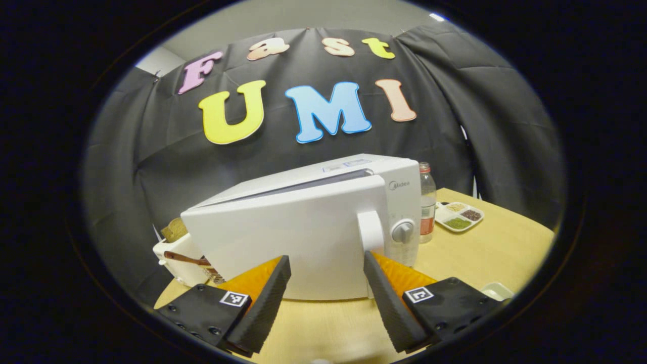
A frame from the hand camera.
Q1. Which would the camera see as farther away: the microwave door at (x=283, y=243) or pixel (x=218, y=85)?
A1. pixel (x=218, y=85)

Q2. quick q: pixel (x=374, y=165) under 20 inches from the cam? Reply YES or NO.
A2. YES

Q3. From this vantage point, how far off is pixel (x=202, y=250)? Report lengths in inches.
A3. 8.8

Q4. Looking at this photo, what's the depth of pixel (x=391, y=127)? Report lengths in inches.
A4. 29.3

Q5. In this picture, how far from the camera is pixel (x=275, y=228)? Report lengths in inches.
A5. 7.3

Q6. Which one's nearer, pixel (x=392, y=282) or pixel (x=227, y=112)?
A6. pixel (x=392, y=282)

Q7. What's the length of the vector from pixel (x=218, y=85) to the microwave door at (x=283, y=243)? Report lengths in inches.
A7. 37.3

